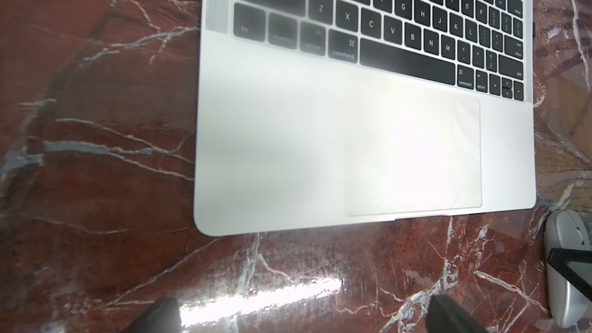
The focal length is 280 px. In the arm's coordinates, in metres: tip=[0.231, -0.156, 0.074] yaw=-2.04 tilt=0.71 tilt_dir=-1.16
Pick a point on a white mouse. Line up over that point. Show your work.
White mouse: at (567, 235)
Spot straight below the gripper: (246, 255)
Gap right in the picture ≈ 0.334 m
Gap up in the picture ≈ -0.024 m, after correcting for the viewing angle (in raw pixels, the point is above the landing spot)
Picture right, in the arm's axes = (cos(yaw), sin(yaw)) = (cos(-2.04), sin(-2.04)) = (-0.452, -0.892)
Picture up, in the arm's axes = (-sin(yaw), cos(yaw)) = (0.892, -0.452)
Move = gap right × picture right + gap up × picture up = 0.334 × (-0.452, -0.892) + (-0.024) × (0.892, -0.452) = (-0.172, -0.287) m
Target = tip + move = (0.231, -0.156) + (-0.172, -0.287) = (0.059, -0.443) m
Length of the move = √((-0.172)² + (-0.287)²) = 0.335 m
Lined up before the move (within 0.02 m)? 0.335 ≥ 0.02, so no
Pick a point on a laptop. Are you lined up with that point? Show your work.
Laptop: at (365, 105)
Spot straight below the gripper: (246, 255)
Gap right in the picture ≈ 0.073 m
Gap up in the picture ≈ 0.081 m
Picture right, in the arm's axes = (cos(yaw), sin(yaw)) = (cos(-2.04), sin(-2.04)) = (-0.452, -0.892)
Picture up, in the arm's axes = (-sin(yaw), cos(yaw)) = (0.892, -0.452)
Move = gap right × picture right + gap up × picture up = 0.073 × (-0.452, -0.892) + 0.081 × (0.892, -0.452) = (0.039, -0.102) m
Target = tip + move = (0.231, -0.156) + (0.039, -0.102) = (0.270, -0.258) m
Length of the move = √(0.039² + (-0.102)²) = 0.109 m
Lined up (within 0.02 m)? 0.109 ≥ 0.02, so no
